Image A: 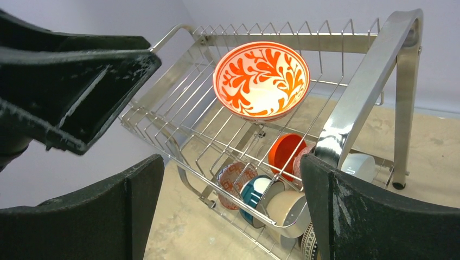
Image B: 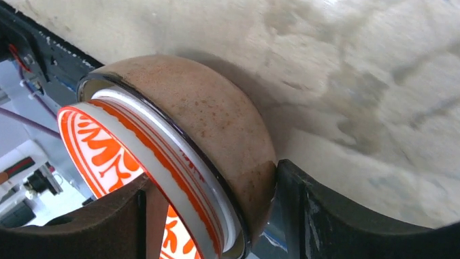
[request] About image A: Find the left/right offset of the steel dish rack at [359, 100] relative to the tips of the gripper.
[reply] 93 millimeters to the right
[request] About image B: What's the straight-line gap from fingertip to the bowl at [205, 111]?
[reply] 35 millimeters
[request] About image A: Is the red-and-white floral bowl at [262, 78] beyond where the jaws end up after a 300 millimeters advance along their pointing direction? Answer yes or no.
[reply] No
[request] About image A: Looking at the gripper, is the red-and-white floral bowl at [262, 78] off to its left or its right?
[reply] Right
